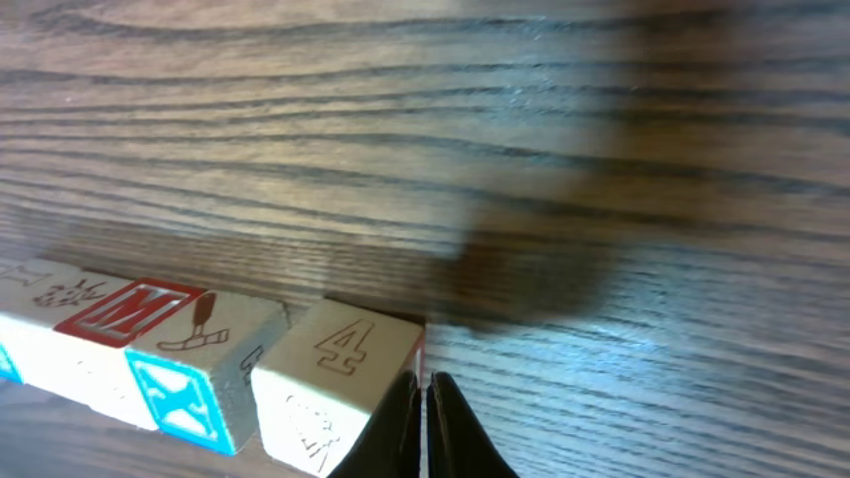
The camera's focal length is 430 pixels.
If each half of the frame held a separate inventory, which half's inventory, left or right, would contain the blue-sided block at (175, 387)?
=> left
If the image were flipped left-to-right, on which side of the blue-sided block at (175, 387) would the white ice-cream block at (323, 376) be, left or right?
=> left
